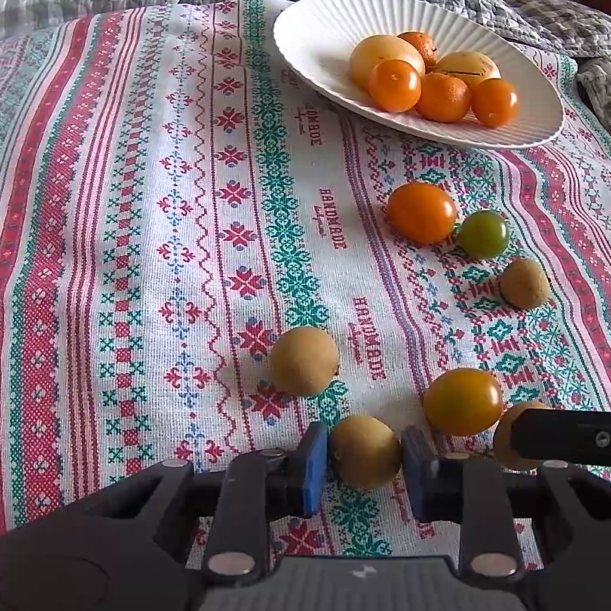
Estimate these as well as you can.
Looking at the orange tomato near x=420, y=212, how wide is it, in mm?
36 millimetres, roughly.
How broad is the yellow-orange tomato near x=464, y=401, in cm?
Approximately 3.3 centimetres.
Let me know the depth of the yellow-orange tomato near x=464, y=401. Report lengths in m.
Looks like 0.169 metres.
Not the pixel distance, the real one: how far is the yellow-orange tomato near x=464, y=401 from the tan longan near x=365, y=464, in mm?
I'd say 48 millimetres.
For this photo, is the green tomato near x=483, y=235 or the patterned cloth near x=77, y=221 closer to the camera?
The patterned cloth is nearer the lens.
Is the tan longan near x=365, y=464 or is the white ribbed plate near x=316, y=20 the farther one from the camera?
It would be the white ribbed plate.
